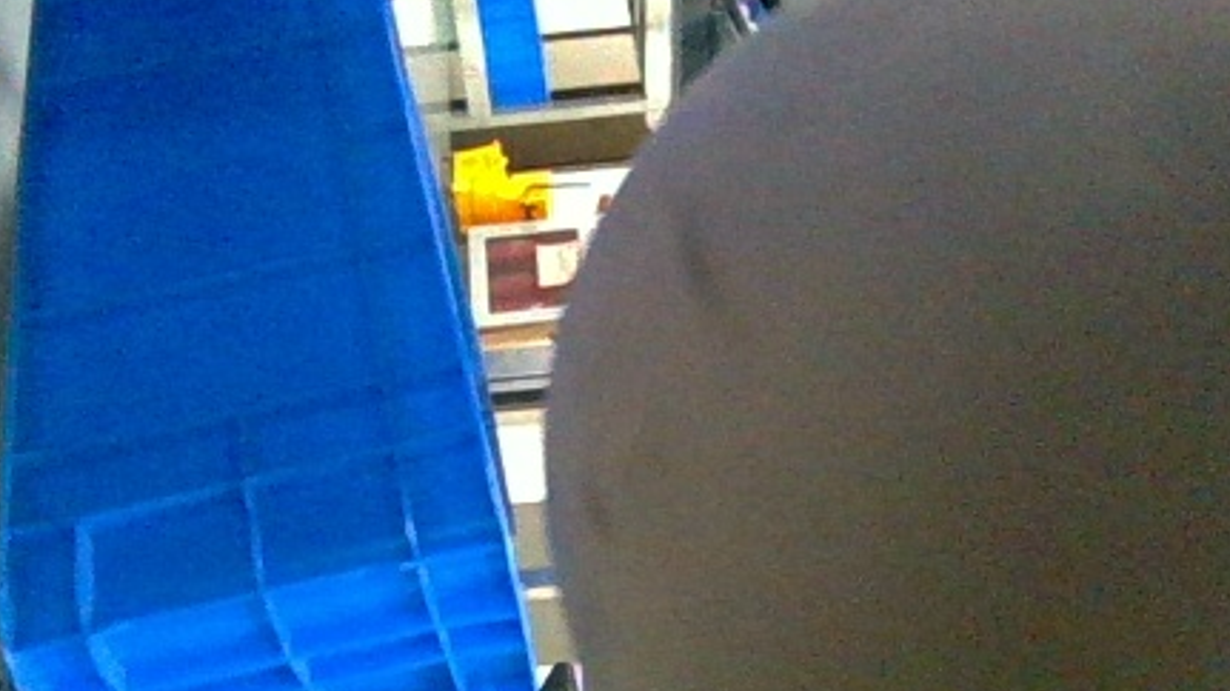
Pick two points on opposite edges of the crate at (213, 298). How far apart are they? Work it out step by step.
True span ≈ 15.3 cm
Edges: (12, 335), (450, 256)
Apparent span = √((450 − 12)² + (335 − 256)²) = 445 px
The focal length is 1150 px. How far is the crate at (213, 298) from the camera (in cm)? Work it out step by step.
Distance = focal length × true span / apparent span = 1150 × 15.3 / 445 = 39.5 cm
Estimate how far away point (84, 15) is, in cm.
50.9
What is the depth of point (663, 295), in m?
0.061
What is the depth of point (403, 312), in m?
0.405
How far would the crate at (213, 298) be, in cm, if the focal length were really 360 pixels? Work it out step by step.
Distance = focal length × true span / apparent span = 360 × 15.3 / 445 = 12.4 cm
